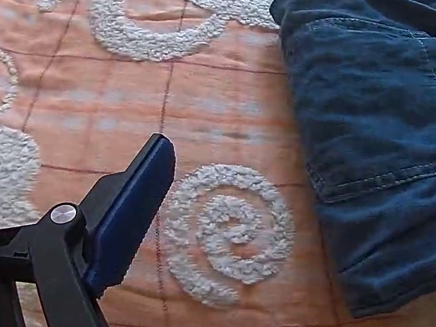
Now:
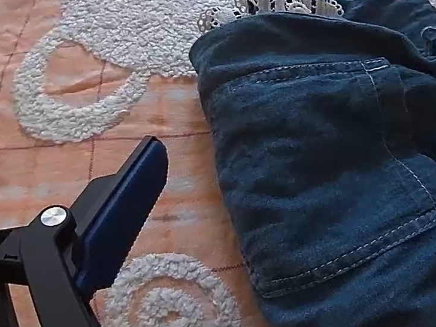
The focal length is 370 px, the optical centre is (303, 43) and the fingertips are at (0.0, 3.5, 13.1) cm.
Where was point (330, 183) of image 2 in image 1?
[390, 110]
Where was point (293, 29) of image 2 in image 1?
out of view
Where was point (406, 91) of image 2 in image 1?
out of view
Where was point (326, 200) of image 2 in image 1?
[388, 123]
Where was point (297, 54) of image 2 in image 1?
[365, 14]
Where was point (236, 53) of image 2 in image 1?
[317, 2]
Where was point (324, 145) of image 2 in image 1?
[386, 80]
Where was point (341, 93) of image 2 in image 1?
[398, 46]
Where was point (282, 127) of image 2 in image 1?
[354, 61]
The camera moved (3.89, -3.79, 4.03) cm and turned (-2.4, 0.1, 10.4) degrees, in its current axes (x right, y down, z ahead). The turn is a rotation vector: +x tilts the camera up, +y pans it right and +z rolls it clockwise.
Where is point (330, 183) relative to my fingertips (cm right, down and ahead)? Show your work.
In image 1: (390, 110)
Lens distortion: small
Corrected for the turn = (390, 110) rotated by (2.4, -0.1, -10.4) degrees = (398, 78)
Shift in y = 78 − 183 = -105 px
Pixels from centre = 78 − 43 = 35 px
Depth = (focal length × move down − pixels from centre × move ahead) / shift = (370 × (-3.79) − 35 × 4.03) / (-105) = (-1402.3 − 141.05) / (-105) = -1543.35 / (-105) = 14.7 cm
Right of the camera ≈ 1.1 cm
Down from the camera ≈ 5.9 cm
Offset = (right, down, depth) − fingertips = (1.1, 5.9, 14.7) − (0.0, 3.5, 13.1) = (1.1, 2.4, 1.6) cm
Between the fingers? no
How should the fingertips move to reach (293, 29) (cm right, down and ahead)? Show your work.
In image 1: out of view, so can't triangulate
Depth ≈ 19.3 cm
Right of the camera = (x − centre x) × depth / focal length = (293 − 303) × 19.3 / 370 = -0.5 cm
Down from the camera = (y − centre y) × depth / focal length = (29 − 43) × 19.3 / 370 = -0.7 cm
Offset = (right, down, depth) − fingertips = (-0.5, -0.7, 19.3) − (0.0, 3.5, 13.1) = (-0.5, -4.2, 6.2) cm
Between the fingers? no
